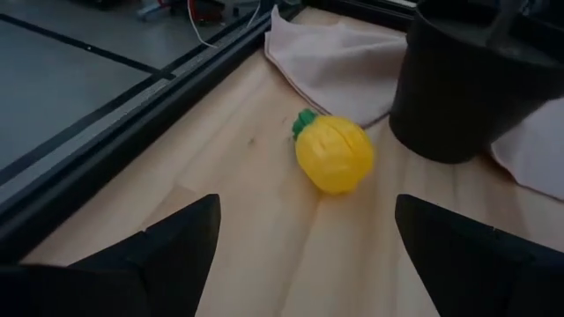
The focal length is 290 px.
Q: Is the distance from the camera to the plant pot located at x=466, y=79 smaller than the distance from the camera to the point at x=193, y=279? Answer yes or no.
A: no
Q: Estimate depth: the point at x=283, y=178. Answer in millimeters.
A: 203 mm
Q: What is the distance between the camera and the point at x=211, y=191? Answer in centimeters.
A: 18.7 cm
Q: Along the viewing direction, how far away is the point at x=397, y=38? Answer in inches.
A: 13.4 in
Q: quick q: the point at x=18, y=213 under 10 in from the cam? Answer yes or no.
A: yes
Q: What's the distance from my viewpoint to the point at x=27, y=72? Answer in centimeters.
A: 159.8 cm
